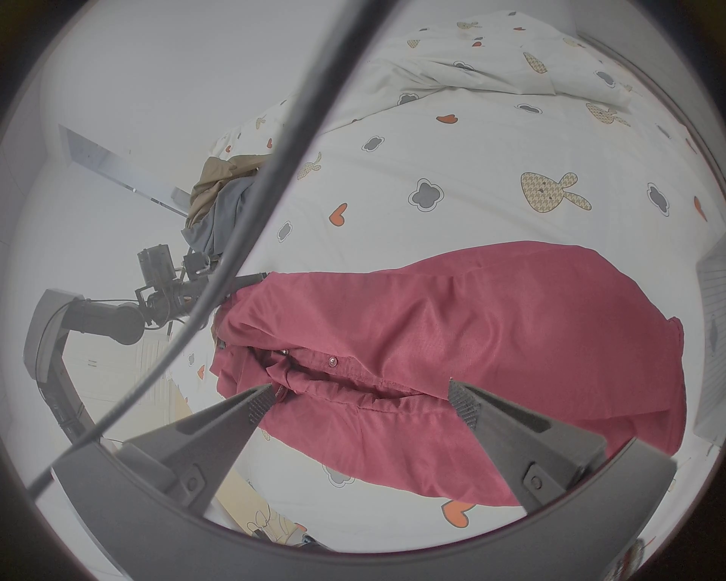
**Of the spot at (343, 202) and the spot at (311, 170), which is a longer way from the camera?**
spot at (311, 170)

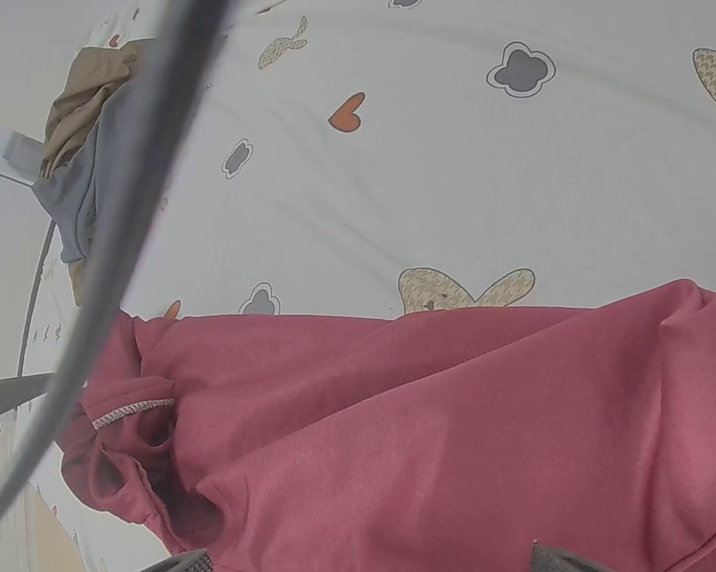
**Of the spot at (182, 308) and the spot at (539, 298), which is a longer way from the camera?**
spot at (182, 308)

